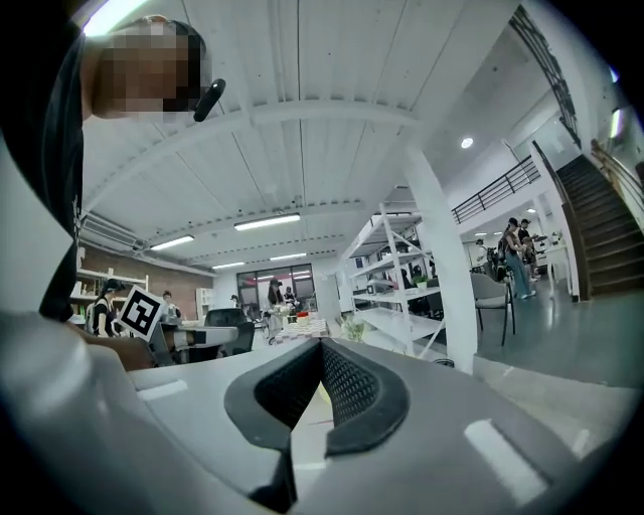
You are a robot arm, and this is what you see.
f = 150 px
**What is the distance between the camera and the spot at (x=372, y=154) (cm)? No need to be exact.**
180

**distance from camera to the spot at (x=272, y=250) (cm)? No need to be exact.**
480

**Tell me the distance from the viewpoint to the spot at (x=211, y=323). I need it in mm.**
1062

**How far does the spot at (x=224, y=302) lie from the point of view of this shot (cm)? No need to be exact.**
495

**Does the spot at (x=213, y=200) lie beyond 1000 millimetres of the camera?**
Yes.

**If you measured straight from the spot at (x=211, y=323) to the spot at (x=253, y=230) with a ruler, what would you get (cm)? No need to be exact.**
288

